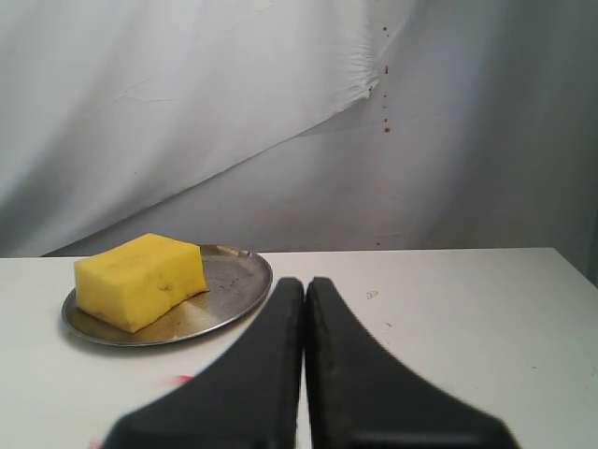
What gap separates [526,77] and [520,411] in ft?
2.33

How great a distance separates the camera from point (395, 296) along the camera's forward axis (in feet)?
1.98

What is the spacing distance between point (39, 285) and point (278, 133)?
20.23 inches

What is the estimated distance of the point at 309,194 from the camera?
39.73 inches

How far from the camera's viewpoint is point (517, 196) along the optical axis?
1.00 meters

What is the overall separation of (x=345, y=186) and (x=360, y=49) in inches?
11.14

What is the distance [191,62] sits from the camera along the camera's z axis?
89.7 centimetres

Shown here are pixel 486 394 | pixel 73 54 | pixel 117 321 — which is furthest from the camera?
pixel 73 54

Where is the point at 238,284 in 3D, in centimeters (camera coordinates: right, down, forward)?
(-8.3, 10.9, 64.3)

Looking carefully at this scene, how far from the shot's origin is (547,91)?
3.019 feet

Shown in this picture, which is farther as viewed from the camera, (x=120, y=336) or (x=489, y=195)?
(x=489, y=195)

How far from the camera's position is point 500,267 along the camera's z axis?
67.7 cm

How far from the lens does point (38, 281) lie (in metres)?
0.69

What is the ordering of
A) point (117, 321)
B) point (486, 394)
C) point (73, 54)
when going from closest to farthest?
point (486, 394)
point (117, 321)
point (73, 54)

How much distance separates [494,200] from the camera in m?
1.00

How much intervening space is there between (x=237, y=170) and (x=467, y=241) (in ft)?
1.76

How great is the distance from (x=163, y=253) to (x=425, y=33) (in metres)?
0.65

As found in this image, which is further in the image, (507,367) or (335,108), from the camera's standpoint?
(335,108)

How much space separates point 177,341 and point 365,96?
622mm

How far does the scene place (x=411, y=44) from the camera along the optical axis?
905mm

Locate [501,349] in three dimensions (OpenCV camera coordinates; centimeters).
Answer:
(21.6, 15.2, 49.3)

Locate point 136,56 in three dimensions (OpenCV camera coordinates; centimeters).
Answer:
(-30.9, -28.7, 88.9)

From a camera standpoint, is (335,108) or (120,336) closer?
(120,336)
